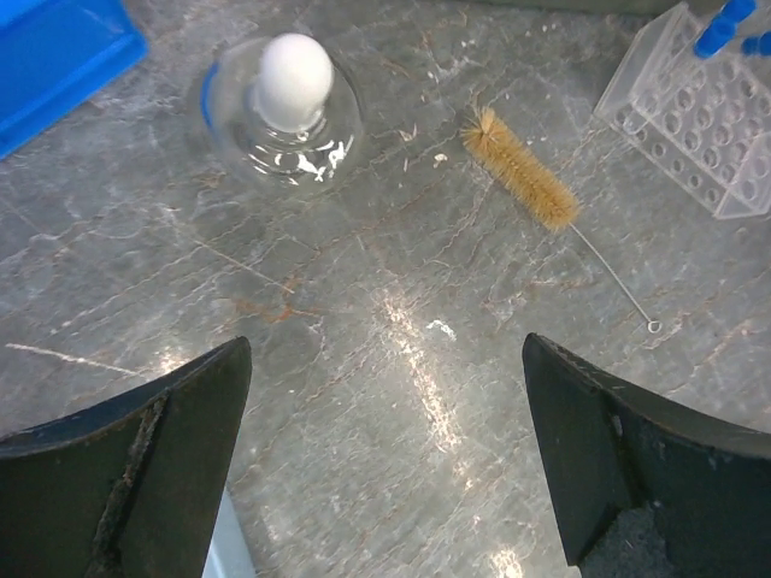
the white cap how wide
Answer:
~2.6 centimeters
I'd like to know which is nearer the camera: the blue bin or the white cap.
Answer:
The white cap
